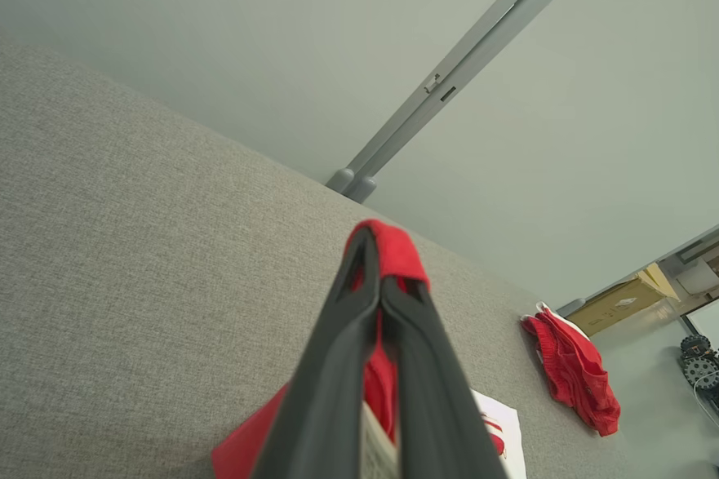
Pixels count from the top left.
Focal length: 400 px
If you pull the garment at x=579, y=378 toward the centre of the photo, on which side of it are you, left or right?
left
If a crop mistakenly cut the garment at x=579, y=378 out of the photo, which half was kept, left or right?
left
